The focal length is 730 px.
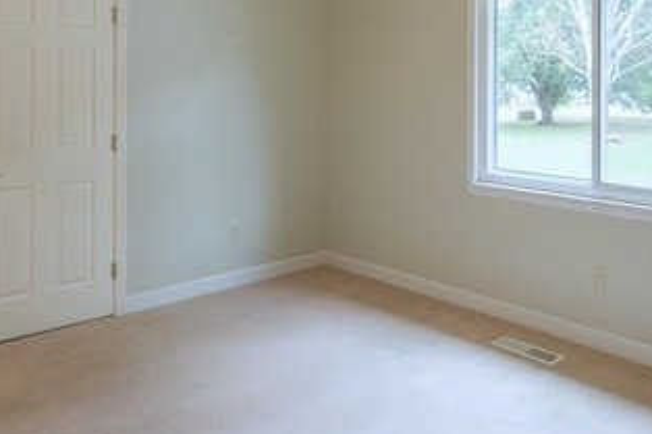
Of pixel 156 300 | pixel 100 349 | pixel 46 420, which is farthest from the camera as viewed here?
pixel 156 300

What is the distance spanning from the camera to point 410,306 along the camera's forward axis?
473 cm

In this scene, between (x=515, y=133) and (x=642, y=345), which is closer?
(x=642, y=345)

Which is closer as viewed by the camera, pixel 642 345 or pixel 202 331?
pixel 642 345

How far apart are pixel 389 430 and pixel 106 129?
2.67 metres

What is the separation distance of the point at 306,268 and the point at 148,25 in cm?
208

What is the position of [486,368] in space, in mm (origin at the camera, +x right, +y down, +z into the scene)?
(829, 780, 3642)

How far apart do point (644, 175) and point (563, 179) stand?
0.53 m

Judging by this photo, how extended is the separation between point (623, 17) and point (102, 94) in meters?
3.02

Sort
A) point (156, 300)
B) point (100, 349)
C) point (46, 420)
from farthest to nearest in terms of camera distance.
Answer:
point (156, 300) → point (100, 349) → point (46, 420)

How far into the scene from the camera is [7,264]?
4328 millimetres

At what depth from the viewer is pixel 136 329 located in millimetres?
4488

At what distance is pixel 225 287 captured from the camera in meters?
5.25

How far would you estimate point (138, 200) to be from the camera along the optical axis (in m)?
4.80

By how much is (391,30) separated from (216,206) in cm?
172

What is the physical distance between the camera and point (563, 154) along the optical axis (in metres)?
4.10

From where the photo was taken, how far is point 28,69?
4.30 m

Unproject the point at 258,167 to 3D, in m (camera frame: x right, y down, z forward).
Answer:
(-0.47, -0.35, 5.37)

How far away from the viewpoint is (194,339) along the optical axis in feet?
14.0

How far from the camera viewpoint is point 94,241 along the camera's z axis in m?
4.64

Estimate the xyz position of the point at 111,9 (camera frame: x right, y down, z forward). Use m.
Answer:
(-1.25, -1.22, 4.57)

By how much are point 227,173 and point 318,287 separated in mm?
1018

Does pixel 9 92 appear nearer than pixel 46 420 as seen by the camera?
No
